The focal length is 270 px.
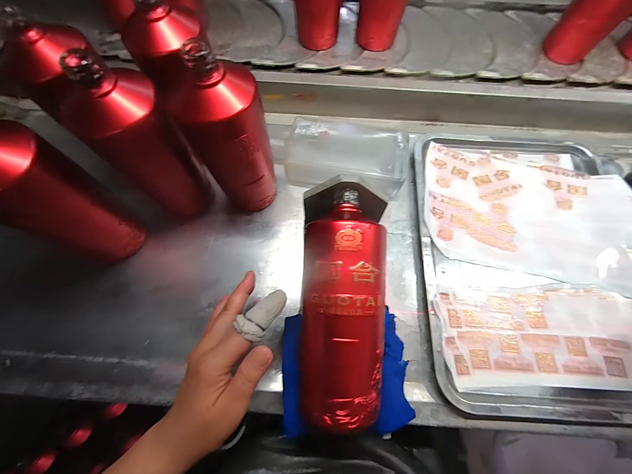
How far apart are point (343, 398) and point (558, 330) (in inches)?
11.88

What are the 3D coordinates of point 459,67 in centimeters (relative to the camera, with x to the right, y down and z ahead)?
(24.6, -29.1, 47.2)

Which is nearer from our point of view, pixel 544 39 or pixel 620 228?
pixel 620 228

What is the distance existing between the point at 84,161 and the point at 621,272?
68.6cm

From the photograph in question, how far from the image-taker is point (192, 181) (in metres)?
0.362

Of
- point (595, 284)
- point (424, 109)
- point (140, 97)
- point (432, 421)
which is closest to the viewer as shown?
point (140, 97)

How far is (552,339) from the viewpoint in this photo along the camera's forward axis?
343 mm

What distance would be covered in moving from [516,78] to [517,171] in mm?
179

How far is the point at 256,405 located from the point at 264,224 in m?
0.230

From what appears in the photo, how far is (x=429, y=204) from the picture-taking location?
401mm

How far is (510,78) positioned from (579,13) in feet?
0.401

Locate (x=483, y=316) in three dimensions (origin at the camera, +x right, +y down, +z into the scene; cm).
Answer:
(21.3, 10.2, 35.1)

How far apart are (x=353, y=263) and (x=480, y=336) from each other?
220 mm

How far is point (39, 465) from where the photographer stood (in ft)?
2.160

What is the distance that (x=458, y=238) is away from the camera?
1.281ft

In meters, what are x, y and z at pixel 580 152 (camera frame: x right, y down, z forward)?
(0.415, -0.132, 0.432)

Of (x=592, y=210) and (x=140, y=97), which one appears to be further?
(x=592, y=210)

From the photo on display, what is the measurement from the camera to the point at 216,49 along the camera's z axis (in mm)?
486

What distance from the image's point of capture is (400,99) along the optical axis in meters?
0.475

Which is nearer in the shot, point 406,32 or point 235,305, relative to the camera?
point 235,305

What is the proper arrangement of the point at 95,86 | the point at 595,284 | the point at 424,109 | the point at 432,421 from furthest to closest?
the point at 424,109 > the point at 595,284 > the point at 432,421 > the point at 95,86

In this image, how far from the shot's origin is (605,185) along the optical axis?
40.9 cm

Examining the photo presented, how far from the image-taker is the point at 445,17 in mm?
526
